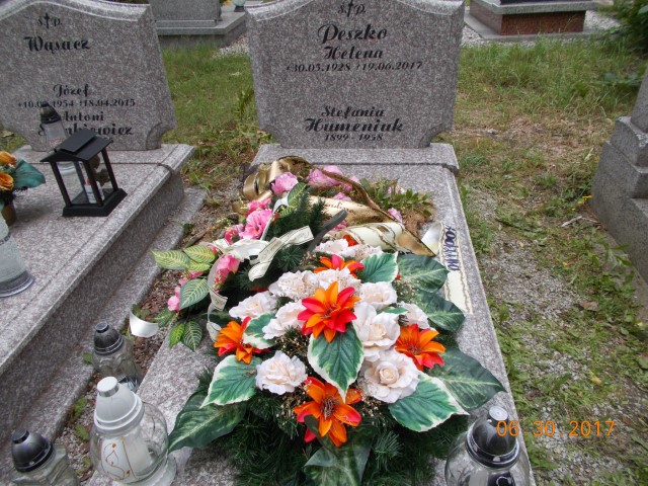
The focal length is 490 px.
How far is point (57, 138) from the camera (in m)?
2.305
